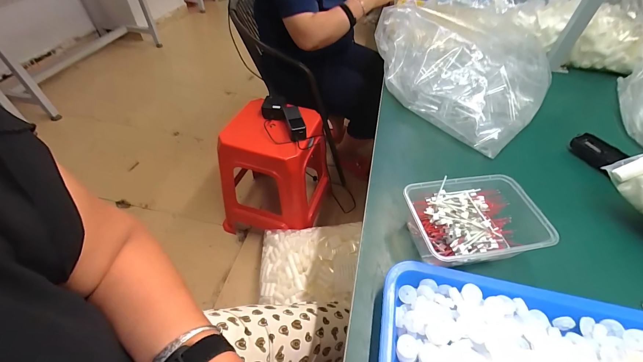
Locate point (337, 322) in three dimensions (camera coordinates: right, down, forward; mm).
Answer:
(31, 271, 555)

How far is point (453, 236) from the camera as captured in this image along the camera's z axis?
1.242 ft

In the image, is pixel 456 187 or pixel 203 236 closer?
pixel 456 187

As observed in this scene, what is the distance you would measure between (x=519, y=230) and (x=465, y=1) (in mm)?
554

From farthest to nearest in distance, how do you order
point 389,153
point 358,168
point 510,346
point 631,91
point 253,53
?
1. point 358,168
2. point 253,53
3. point 631,91
4. point 389,153
5. point 510,346

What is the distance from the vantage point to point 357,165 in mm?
1518

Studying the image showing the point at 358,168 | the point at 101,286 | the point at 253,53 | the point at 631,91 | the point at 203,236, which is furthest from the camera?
the point at 358,168

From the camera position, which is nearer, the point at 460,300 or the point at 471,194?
the point at 460,300

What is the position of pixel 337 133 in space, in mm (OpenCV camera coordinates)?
(96, -295, 1781)

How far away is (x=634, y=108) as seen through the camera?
23.79 inches

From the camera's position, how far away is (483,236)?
1.270 feet

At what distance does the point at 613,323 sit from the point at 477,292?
0.487ft

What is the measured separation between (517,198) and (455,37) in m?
0.39

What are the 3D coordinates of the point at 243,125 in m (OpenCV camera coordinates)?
(-0.275, -0.197, 1.016)

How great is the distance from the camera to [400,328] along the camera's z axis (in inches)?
12.37

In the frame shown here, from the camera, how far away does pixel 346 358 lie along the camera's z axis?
312 mm

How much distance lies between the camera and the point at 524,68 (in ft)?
2.21

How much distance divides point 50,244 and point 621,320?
1.799 feet

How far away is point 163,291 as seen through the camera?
0.28 meters

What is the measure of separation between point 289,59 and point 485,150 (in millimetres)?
801

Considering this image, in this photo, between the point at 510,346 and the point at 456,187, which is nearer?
the point at 510,346

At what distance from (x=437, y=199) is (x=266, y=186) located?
117.8 centimetres

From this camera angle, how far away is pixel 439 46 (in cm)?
62.8
